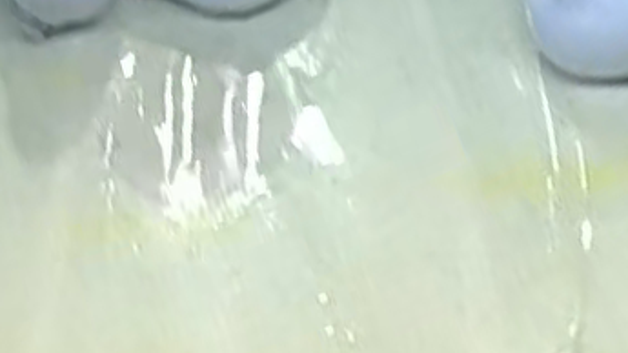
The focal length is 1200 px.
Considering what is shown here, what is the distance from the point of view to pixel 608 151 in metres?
0.489

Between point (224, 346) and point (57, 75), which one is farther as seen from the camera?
point (57, 75)

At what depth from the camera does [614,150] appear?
49.0cm

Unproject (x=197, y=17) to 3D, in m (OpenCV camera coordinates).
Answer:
(-0.057, -0.078, 0.584)

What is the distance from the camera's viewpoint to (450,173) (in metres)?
0.483

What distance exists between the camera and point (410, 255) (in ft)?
1.463

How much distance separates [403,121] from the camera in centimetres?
50.9

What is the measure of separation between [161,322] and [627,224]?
0.177m

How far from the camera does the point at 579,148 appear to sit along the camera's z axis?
1.605 feet

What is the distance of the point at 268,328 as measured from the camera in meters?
0.430

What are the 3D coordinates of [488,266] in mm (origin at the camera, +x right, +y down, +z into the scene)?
(63, 33, 440)

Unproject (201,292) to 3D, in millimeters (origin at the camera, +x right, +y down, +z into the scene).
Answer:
(-42, 43, 447)

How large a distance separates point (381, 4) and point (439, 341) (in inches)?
7.98

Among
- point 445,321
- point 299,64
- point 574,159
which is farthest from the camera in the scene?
point 299,64

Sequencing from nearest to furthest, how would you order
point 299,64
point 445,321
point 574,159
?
1. point 445,321
2. point 574,159
3. point 299,64

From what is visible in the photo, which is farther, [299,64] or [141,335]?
[299,64]

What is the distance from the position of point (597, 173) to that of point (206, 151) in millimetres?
159

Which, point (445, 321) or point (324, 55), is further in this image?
point (324, 55)

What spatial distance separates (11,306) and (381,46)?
203mm

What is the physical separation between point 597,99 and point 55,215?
0.756 feet

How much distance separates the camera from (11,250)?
18.69 inches

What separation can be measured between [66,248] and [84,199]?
0.085 ft

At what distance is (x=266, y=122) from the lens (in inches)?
20.35
